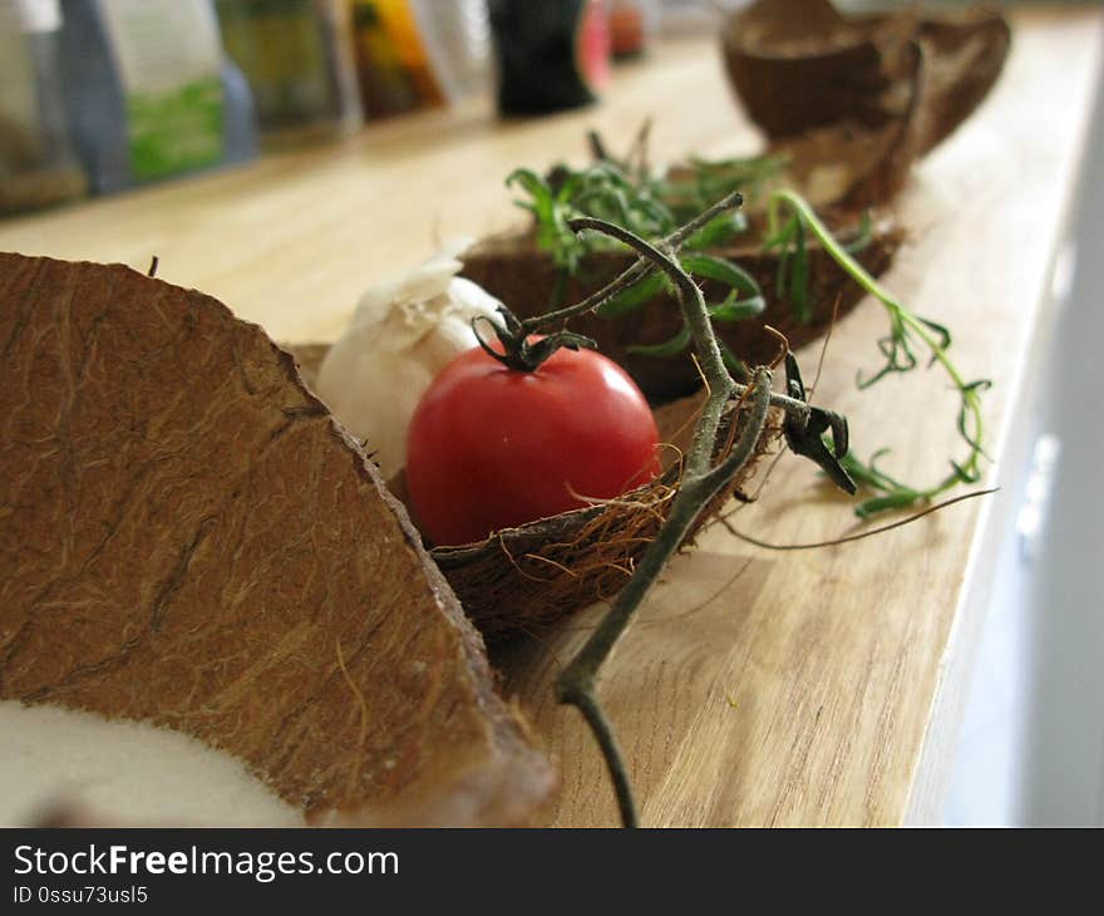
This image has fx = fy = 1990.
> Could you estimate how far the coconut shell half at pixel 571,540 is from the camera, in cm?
Roughly 42.3 centimeters.
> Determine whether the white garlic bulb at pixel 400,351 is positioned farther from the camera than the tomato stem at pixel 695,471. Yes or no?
Yes.
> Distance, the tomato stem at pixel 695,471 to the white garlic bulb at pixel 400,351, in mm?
Roughly 155 millimeters.
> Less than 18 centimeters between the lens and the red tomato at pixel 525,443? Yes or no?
No.
